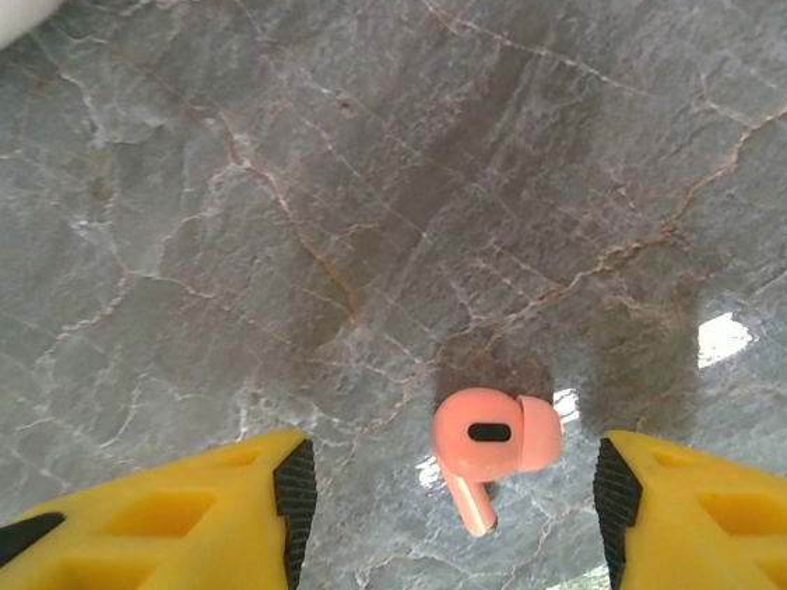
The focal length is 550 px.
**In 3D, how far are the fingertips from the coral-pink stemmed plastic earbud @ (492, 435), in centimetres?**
1.0cm

